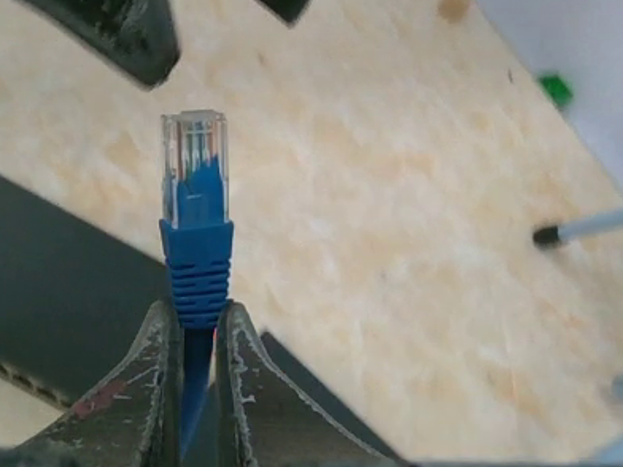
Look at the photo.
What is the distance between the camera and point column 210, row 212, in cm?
13.3 cm
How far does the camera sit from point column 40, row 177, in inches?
16.8 in
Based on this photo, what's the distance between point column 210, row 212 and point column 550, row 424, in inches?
16.7 in
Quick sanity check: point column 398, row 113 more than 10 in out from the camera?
yep
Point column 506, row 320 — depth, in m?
0.529 m
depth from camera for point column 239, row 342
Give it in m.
0.114 m
